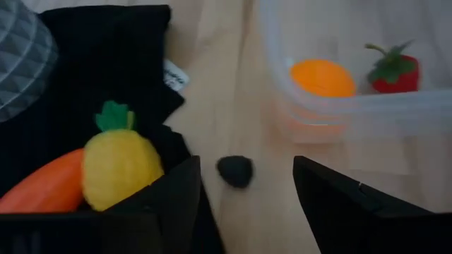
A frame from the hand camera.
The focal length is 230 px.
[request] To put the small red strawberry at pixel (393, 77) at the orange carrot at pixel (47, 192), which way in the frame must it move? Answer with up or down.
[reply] down
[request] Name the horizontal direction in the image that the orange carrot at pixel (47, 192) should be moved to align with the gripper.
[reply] right
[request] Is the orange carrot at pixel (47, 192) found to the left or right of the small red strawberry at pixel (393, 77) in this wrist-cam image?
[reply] left
